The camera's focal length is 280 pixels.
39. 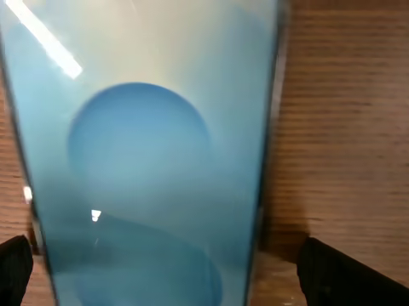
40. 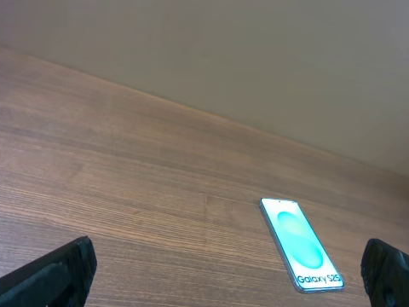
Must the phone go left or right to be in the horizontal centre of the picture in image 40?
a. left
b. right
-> a
